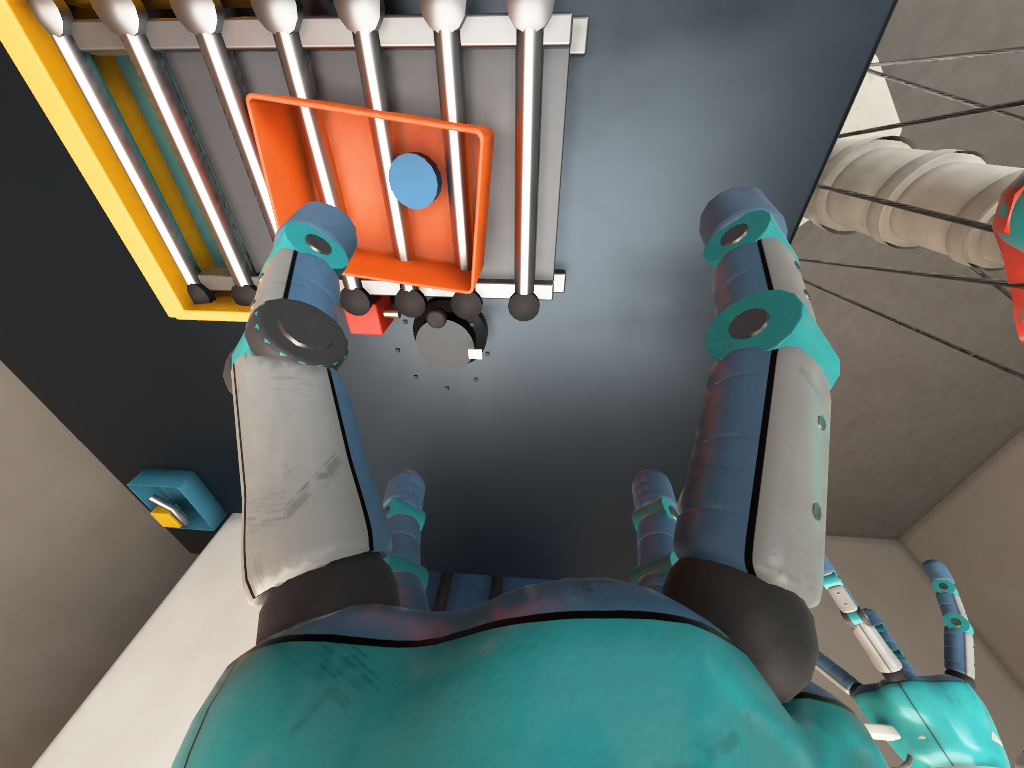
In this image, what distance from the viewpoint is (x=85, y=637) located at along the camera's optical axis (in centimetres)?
113.2

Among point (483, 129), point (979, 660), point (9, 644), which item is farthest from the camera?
point (979, 660)

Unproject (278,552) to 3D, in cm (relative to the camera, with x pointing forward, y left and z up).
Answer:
(4.2, 2.7, -1.9)

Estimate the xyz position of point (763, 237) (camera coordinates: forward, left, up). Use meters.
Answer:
(0.070, -0.049, 0.028)

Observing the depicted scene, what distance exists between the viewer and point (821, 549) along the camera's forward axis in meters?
0.044

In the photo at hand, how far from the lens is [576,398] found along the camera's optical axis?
669mm

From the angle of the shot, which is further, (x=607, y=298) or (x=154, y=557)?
(x=154, y=557)

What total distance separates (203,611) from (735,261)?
44.63 inches

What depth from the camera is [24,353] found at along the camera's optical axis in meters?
0.701

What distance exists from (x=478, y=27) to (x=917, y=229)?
2.329 feet

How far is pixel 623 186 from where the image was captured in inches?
18.20

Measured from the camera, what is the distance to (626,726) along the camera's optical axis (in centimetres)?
2.4

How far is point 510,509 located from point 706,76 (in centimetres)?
83.4

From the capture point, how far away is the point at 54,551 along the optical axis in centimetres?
104.8

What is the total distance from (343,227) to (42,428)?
5.167ft

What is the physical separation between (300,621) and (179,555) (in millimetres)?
2000

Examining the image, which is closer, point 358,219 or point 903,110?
point 358,219

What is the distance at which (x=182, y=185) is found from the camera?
1.615ft

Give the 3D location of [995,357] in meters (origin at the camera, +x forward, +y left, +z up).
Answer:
(1.464, -1.949, 0.107)

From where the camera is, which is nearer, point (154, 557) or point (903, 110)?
point (903, 110)

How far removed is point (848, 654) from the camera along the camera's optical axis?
5.679 feet

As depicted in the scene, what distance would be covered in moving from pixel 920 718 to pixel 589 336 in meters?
0.493

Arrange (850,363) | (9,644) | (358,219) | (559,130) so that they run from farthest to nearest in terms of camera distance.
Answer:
(850,363) → (9,644) → (358,219) → (559,130)
